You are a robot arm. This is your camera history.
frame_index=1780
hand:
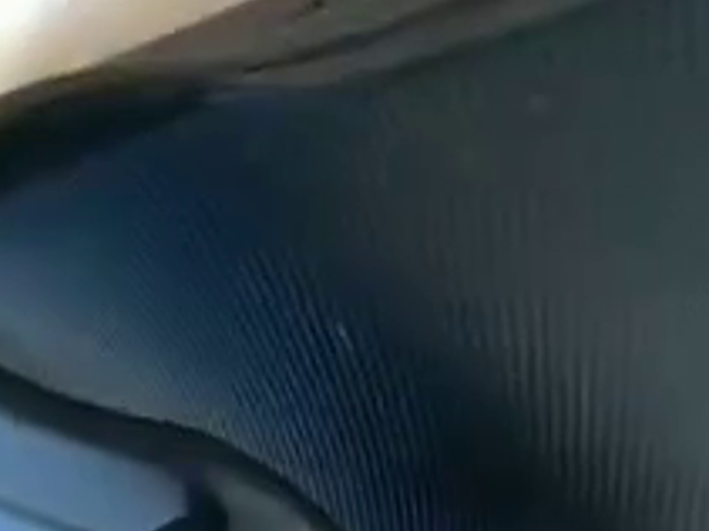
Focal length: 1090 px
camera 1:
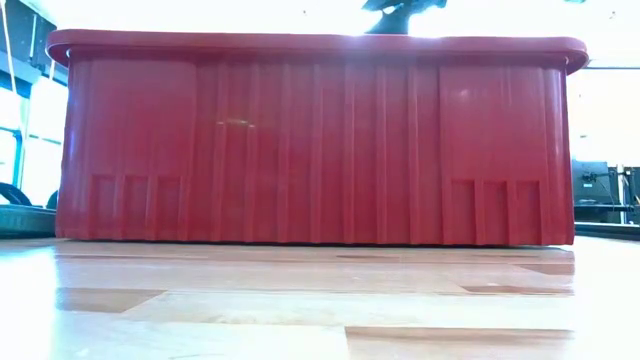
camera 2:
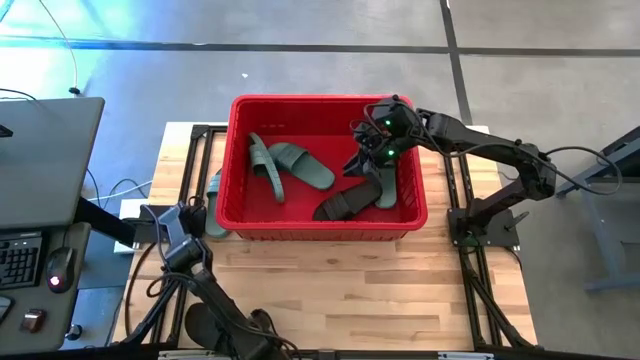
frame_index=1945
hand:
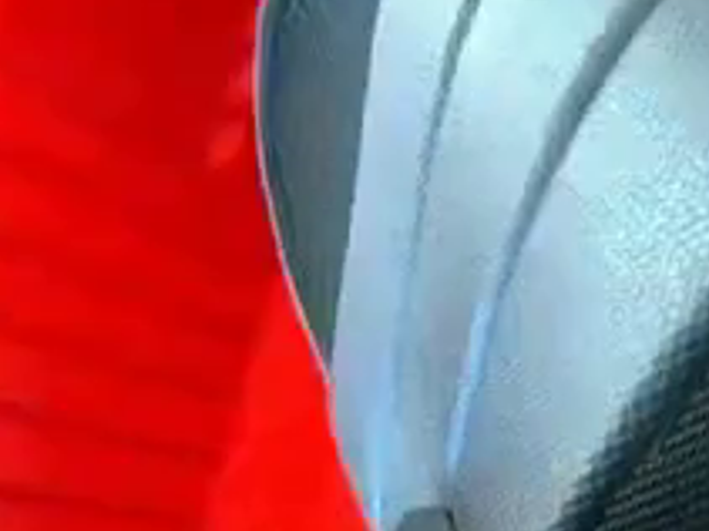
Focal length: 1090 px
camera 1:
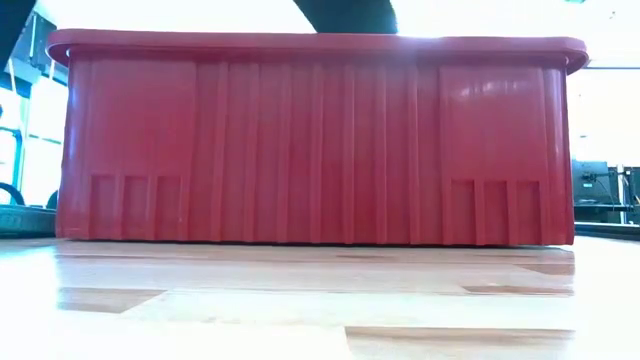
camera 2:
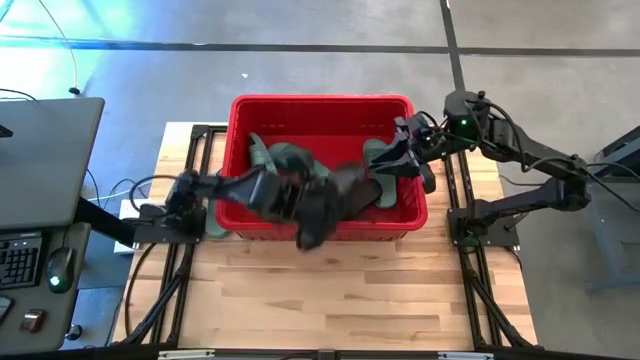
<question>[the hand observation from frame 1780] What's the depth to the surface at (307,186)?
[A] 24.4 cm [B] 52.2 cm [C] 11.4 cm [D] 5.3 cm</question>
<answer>C</answer>
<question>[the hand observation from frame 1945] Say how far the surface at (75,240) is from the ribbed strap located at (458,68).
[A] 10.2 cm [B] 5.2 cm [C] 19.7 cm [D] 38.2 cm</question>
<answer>D</answer>
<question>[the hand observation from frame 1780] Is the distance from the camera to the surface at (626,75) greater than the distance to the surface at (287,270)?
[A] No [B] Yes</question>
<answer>A</answer>
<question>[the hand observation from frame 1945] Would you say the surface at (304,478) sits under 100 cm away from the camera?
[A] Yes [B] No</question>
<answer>A</answer>
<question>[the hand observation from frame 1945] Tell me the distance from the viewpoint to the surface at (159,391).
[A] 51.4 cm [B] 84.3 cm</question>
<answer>A</answer>
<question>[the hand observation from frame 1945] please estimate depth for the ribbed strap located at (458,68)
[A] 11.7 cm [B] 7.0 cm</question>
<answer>A</answer>
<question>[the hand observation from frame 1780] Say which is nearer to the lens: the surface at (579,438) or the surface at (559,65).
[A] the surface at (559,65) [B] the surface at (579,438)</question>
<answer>A</answer>
